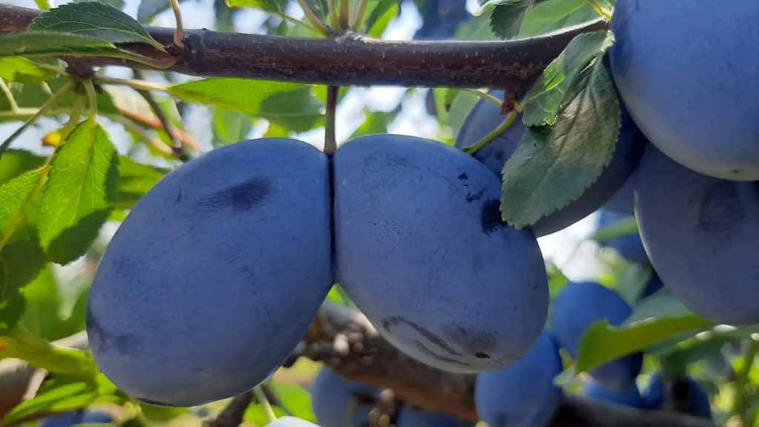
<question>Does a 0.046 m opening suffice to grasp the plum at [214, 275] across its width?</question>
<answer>yes</answer>
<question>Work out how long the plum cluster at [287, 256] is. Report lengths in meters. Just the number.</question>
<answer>0.067</answer>
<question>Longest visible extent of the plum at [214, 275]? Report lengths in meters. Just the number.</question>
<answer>0.046</answer>
